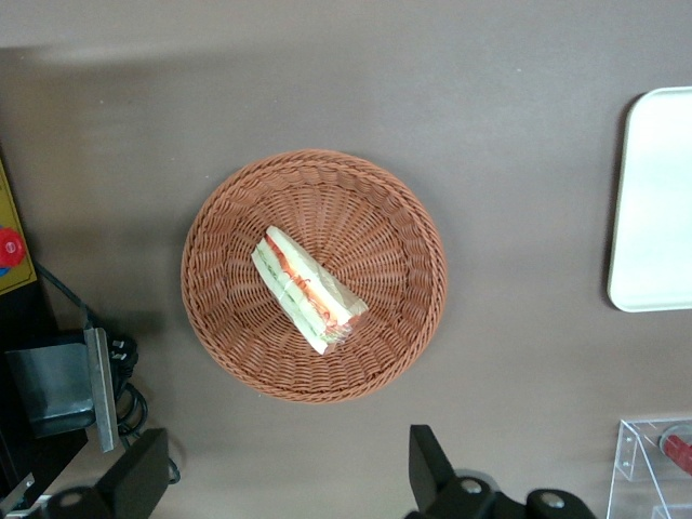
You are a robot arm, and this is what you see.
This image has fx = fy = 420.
From the image, the width of the round reddish-brown wicker basket at (x=347, y=210) is estimated at 29.0 cm.
In camera coordinates, the round reddish-brown wicker basket at (x=347, y=210) has a depth of 48.1 cm.
